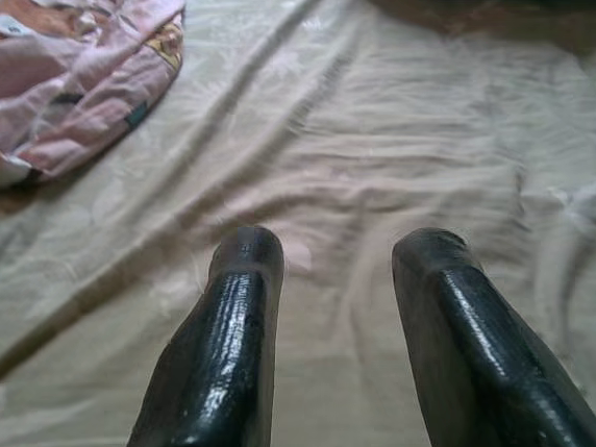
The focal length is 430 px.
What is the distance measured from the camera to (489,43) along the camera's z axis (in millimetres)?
548

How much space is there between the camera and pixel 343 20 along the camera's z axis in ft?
1.956

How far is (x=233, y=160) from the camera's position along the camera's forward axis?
409 millimetres

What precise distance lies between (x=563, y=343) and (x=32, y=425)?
0.355m

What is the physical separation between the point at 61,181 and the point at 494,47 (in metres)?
0.536

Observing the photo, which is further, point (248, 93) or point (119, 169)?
point (248, 93)

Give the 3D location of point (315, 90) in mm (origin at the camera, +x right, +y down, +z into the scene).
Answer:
(19, -154, 487)

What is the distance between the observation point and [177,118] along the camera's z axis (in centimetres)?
46.0

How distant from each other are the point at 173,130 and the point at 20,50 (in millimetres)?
188

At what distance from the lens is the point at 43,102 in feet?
1.393

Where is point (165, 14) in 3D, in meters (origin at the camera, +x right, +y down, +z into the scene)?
(-0.165, -0.260, 0.523)

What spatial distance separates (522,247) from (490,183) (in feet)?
0.233

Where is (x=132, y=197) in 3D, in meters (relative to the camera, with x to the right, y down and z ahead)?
(-0.151, -0.024, 0.386)

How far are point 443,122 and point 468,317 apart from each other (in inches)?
16.53

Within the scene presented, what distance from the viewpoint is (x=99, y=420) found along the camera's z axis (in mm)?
266

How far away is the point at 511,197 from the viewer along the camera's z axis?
36.9cm

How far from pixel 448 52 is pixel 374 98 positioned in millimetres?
145

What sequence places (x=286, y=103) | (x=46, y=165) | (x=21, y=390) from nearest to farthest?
(x=21, y=390) < (x=46, y=165) < (x=286, y=103)

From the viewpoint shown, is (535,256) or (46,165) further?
(46,165)

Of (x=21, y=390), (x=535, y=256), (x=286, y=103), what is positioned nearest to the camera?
(x=21, y=390)

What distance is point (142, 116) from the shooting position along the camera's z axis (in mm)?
459

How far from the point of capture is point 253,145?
0.423m

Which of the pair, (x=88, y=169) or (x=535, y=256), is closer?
(x=535, y=256)
